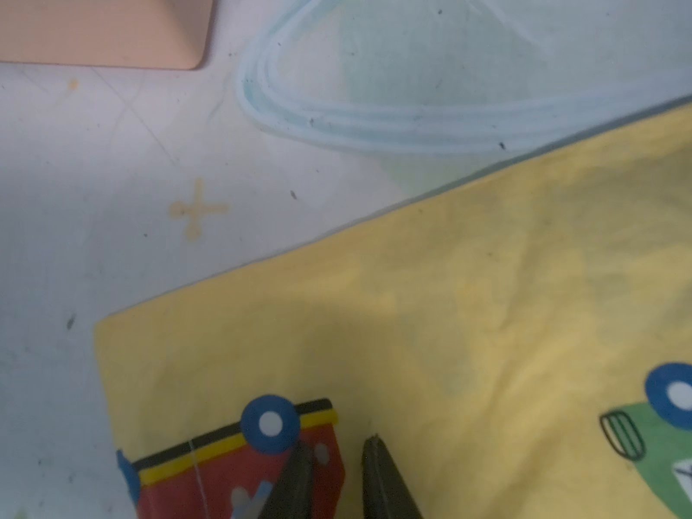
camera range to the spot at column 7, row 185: 4.8 inches
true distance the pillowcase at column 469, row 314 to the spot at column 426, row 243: 1.1 inches
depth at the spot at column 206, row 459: 3.6 inches
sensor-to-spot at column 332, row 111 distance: 4.8 inches
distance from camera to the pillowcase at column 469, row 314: 4.0 inches
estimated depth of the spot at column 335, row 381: 3.8 inches
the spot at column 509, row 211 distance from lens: 4.3 inches
